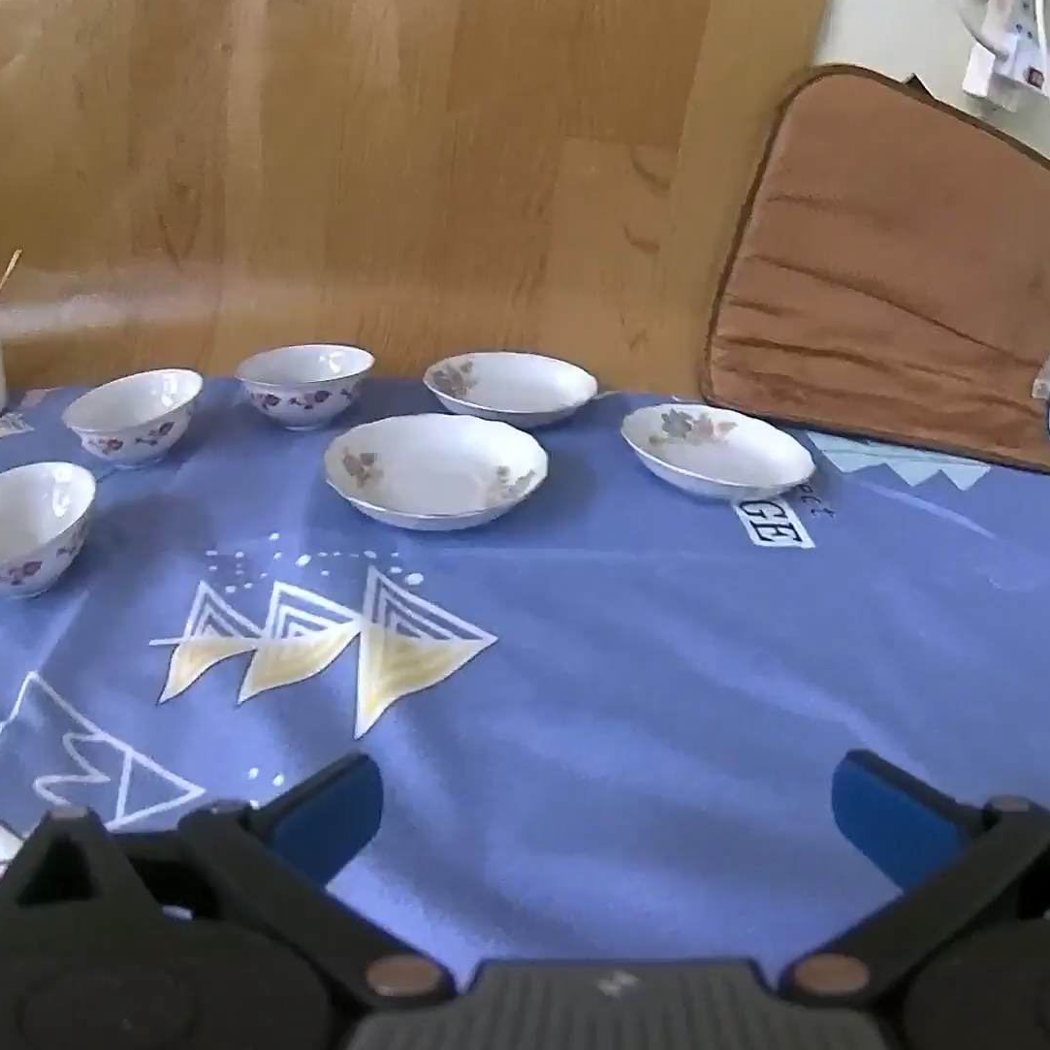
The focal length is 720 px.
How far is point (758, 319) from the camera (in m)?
0.557
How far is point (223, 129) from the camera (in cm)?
40.8
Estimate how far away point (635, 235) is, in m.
0.520
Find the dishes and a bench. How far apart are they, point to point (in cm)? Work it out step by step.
Dishes: pixel (436, 469), depth ≈ 38.5 cm
Bench: pixel (696, 604), depth ≈ 32.4 cm
Offset across the image ≈ 15.3 cm
Depth offset = 38.5 - 32.4 = 6.1 cm
Total distance = √(offset across the image² + depth offset²) = √(15.3² + 6.1²) = 16.5 cm
